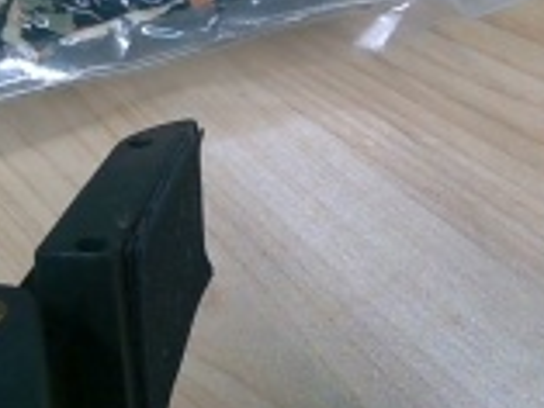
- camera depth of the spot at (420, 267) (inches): 6
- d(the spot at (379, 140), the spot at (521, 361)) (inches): 2
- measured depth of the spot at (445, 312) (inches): 6
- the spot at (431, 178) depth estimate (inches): 7
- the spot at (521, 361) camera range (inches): 6
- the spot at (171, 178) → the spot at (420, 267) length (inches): 3
